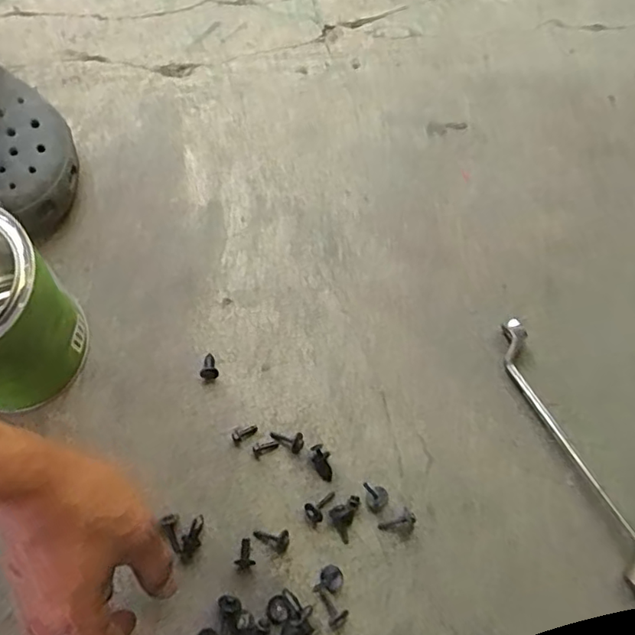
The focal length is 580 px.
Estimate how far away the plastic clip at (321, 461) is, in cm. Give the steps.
Endpoints: (319, 443), (325, 481)
Actual span ≈ 2.9 cm
Span in pixels = √((325 − 319)² + (481 − 443)²) = 38 px
Distance from the camera = focal length × actual span / span in pixels = 580 × 2.9 / 38 = 44.3 cm
